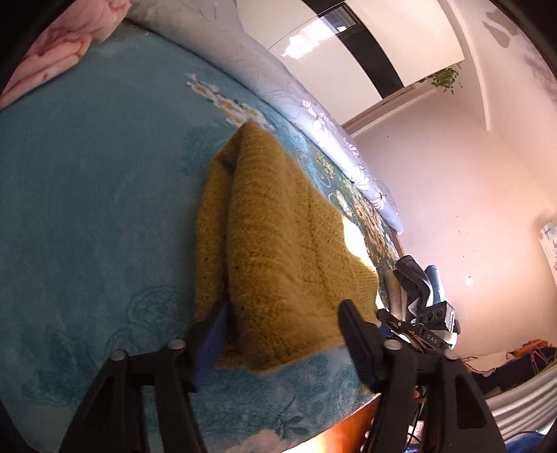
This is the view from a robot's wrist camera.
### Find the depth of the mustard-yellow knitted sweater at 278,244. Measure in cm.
14.7 centimeters

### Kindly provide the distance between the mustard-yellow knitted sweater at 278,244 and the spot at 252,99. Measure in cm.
46.5 centimeters

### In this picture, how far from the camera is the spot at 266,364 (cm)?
10.6 centimeters

